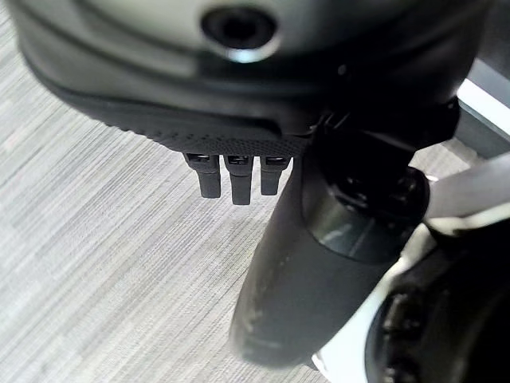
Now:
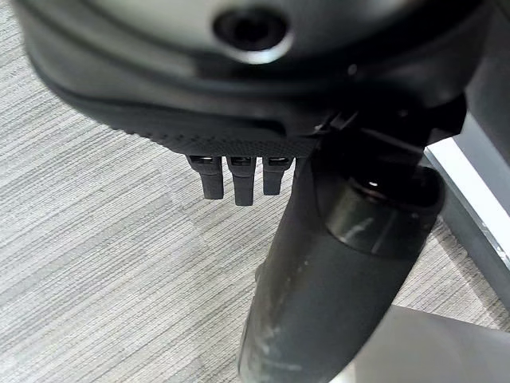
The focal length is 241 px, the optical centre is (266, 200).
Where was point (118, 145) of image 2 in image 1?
hidden
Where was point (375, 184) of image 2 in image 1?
on the gripper
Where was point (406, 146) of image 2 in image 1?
on the gripper
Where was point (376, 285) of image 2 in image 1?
on the gripper
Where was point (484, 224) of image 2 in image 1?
[479, 115]
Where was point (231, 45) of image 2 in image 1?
on the gripper
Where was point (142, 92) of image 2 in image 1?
on the gripper
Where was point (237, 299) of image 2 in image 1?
hidden
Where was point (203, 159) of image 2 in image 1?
on the gripper
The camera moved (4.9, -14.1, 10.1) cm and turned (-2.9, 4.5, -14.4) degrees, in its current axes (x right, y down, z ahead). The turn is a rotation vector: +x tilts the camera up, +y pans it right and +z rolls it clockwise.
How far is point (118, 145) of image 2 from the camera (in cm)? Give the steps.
In image 1: hidden, so can't triangulate
Depth ≈ 50.3 cm
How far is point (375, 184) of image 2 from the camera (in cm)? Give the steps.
In image 1: it moves with the camera, so can't triangulate
Depth ≈ 6.1 cm
